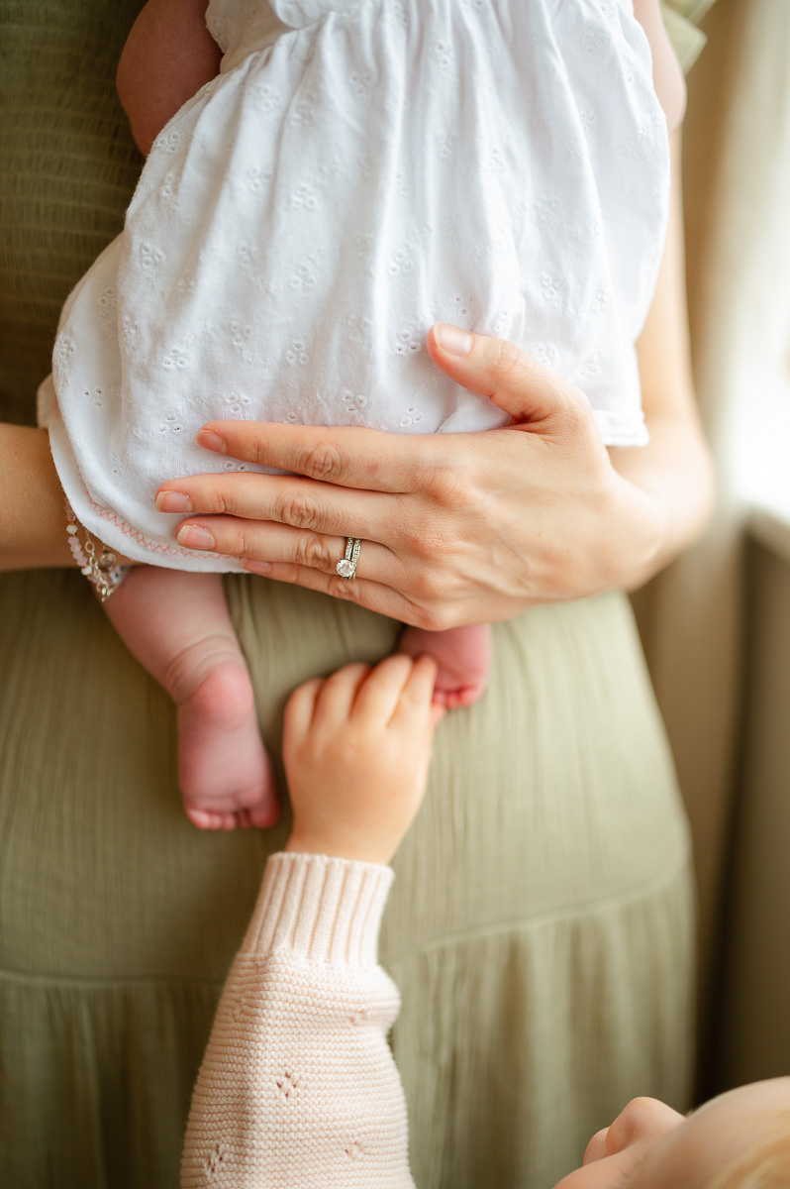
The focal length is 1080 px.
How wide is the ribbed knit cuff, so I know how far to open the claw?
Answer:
Just about 1.9 in.
